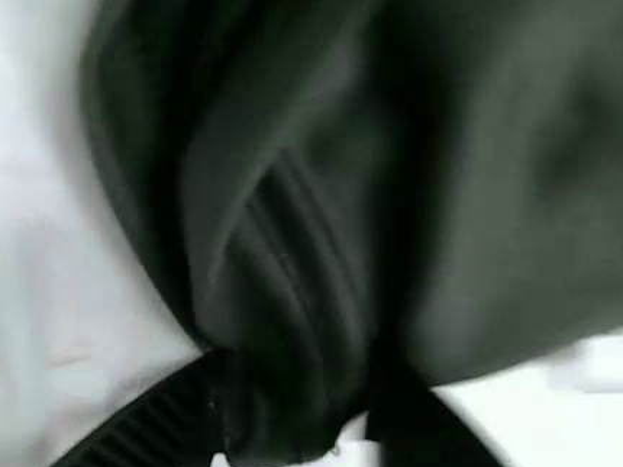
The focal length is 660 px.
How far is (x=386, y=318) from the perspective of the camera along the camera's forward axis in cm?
12.3

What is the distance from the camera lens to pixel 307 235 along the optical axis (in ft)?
0.371

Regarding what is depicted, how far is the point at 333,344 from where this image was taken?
0.392 feet

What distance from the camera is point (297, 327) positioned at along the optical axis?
0.388ft

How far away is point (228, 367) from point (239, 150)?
0.132 feet

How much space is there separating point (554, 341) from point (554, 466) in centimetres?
3.5

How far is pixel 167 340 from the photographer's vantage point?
118 millimetres

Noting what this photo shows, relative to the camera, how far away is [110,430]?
0.099 meters

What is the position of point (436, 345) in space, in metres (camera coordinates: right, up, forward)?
(0.023, -0.021, 0.125)

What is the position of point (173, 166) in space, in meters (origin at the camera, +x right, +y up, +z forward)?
(-0.023, 0.011, 0.107)

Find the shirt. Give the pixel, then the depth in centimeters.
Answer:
[291, 409], 12.1 centimeters

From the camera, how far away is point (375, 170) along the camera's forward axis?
0.373 feet

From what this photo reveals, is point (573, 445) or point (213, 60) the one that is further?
point (573, 445)

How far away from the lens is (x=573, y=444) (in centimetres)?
14.6

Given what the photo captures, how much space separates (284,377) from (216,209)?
0.115 feet

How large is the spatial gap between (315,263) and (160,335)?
31 mm
